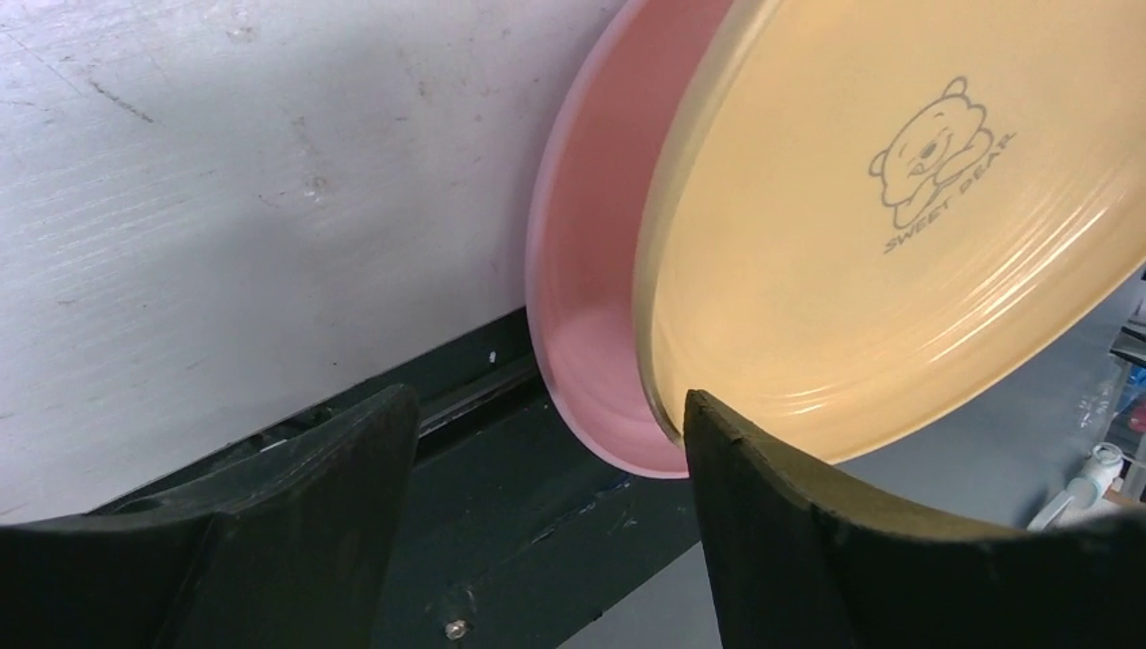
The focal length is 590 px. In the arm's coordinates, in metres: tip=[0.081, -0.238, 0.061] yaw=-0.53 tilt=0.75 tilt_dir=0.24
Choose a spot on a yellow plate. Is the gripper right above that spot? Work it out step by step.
Yellow plate: at (893, 226)
Spot straight below the gripper: (467, 333)
Gap right in the image: about 0.103 m
Gap up in the image: about 0.037 m
Image right, in the arm's axes = (cos(yaw), sin(yaw)) = (cos(-0.53), sin(-0.53)) = (0.863, -0.506)
Image up, in the arm's axes = (-sin(yaw), cos(yaw)) = (0.506, 0.863)
Move = gap right * image right + gap up * image up = 0.103 * (0.863, -0.506) + 0.037 * (0.506, 0.863) = (0.108, -0.020) m
Goal = tip + move = (0.081, -0.238) + (0.108, -0.020) = (0.189, -0.258) m
Length of the move = sqrt(0.108^2 + (-0.020)^2) = 0.110 m
Lined up (within 0.02 m)? 0.110 >= 0.02, so no
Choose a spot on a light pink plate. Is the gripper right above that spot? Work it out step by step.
Light pink plate: at (610, 129)
Spot straight below the gripper: (467, 333)
Gap right in the image: about 0.039 m
Gap up in the image: about 0.062 m
Image right, in the arm's axes = (cos(yaw), sin(yaw)) = (cos(-0.53), sin(-0.53)) = (0.863, -0.506)
Image up, in the arm's axes = (-sin(yaw), cos(yaw)) = (0.506, 0.863)
Move = gap right * image right + gap up * image up = 0.039 * (0.863, -0.506) + 0.062 * (0.506, 0.863) = (0.065, 0.034) m
Goal = tip + move = (0.081, -0.238) + (0.065, 0.034) = (0.146, -0.204) m
Length of the move = sqrt(0.065^2 + 0.034^2) = 0.073 m
Lined up (within 0.02 m)? 0.073 >= 0.02, so no
